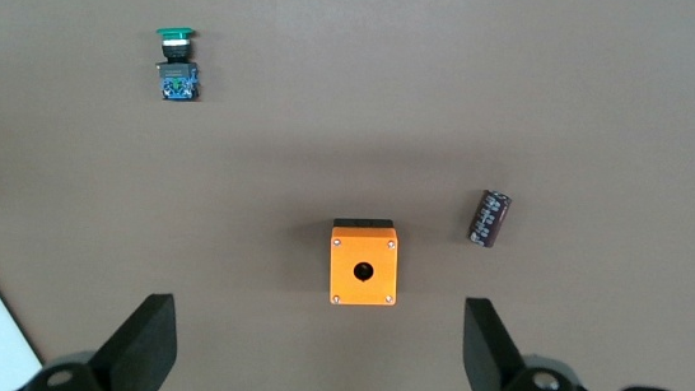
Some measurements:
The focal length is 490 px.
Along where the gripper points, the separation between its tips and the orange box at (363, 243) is 35.9 cm.
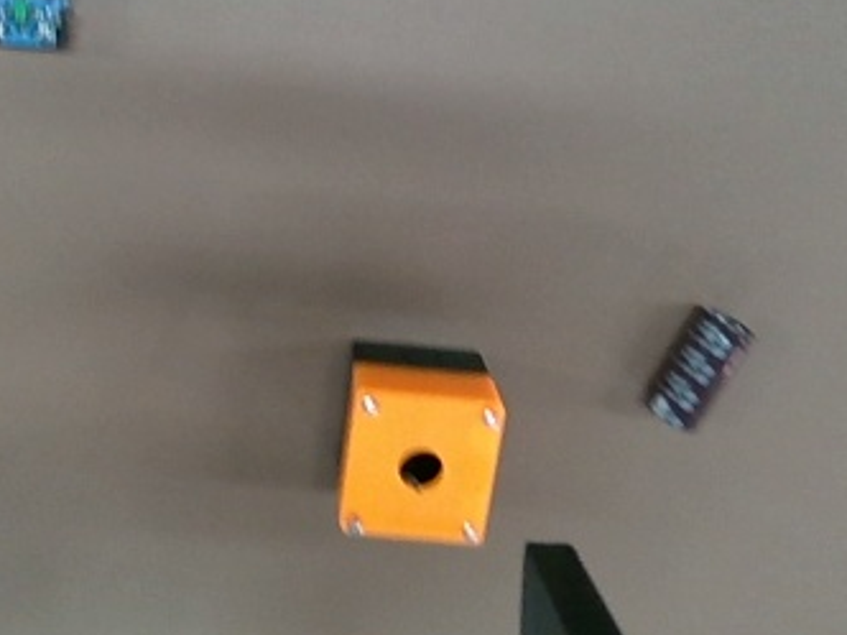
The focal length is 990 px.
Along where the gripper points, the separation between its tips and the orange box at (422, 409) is 30.5 cm.
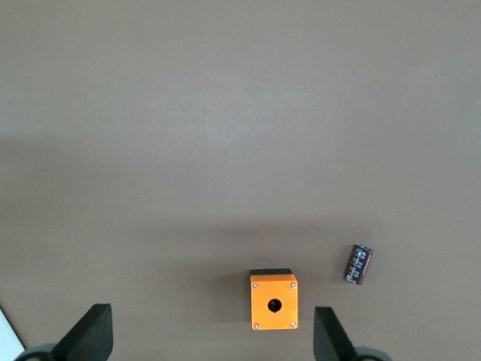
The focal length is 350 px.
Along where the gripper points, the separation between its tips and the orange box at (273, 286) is 35.6 cm.
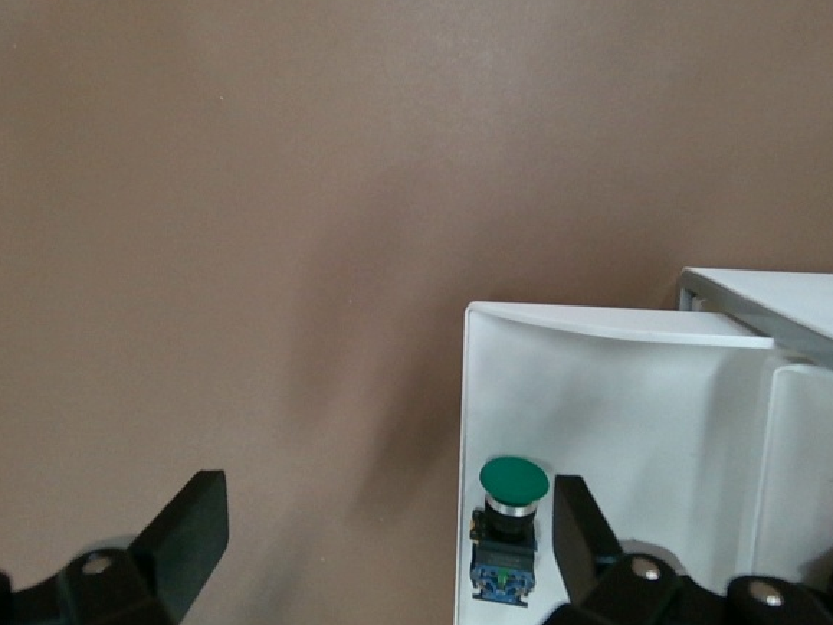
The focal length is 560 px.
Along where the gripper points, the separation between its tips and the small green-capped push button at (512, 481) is 14.1 cm.
